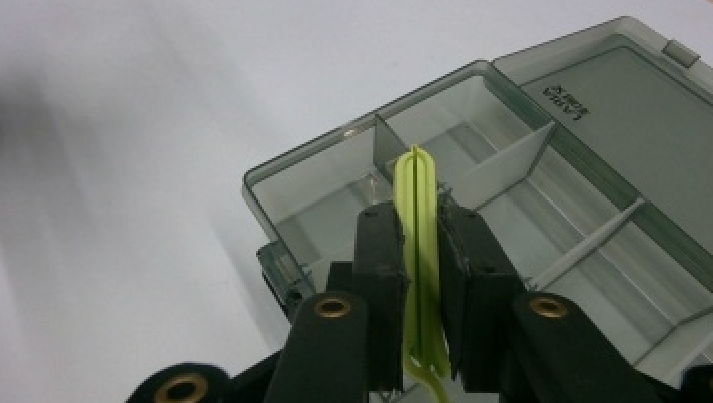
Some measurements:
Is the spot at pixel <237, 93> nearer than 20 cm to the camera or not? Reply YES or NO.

NO

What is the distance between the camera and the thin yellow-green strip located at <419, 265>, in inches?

It's roughly 3.4 in from the lens.

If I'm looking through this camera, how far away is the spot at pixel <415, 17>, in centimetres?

29.1 cm, roughly.

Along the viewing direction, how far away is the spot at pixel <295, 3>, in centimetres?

29.9 cm.

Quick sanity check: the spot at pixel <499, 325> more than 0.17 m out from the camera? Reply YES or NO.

NO

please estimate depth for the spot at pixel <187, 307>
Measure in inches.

That's 7.4 in.

